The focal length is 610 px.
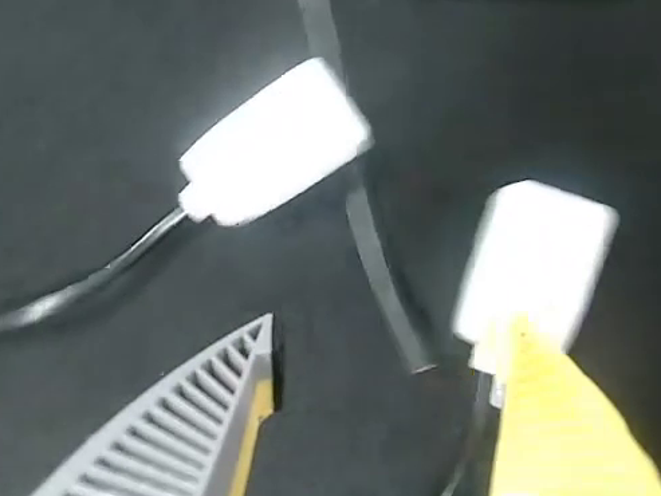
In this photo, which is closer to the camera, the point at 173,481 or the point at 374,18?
the point at 173,481

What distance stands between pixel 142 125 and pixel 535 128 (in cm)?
13.0

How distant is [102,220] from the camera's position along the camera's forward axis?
0.206 m

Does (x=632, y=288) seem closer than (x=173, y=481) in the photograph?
No

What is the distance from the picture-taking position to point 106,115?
20.6 centimetres

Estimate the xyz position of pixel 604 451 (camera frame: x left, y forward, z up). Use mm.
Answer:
(-40, 91, -30)

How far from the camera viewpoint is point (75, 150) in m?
0.206

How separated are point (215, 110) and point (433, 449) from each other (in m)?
0.132

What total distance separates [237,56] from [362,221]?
0.228 ft

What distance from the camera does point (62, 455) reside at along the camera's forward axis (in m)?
0.207

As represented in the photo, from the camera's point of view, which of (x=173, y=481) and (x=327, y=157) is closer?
(x=173, y=481)

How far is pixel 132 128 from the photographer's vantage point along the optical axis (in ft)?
0.674

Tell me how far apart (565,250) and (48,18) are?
0.185 metres

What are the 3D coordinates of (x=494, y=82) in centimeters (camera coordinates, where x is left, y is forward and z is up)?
(-5.3, 19.8, 5.3)

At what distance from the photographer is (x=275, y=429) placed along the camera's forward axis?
202 millimetres

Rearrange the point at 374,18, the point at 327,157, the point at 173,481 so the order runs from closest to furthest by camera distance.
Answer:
the point at 173,481 → the point at 327,157 → the point at 374,18

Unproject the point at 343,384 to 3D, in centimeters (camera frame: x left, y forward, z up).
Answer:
(-0.4, 20.1, -4.5)

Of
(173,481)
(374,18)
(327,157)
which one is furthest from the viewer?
(374,18)

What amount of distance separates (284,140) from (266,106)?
1.2 cm

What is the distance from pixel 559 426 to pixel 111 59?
18.0cm

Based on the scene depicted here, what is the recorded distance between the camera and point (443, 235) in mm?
199

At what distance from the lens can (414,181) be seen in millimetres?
200

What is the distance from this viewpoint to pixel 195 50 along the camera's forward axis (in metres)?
0.204
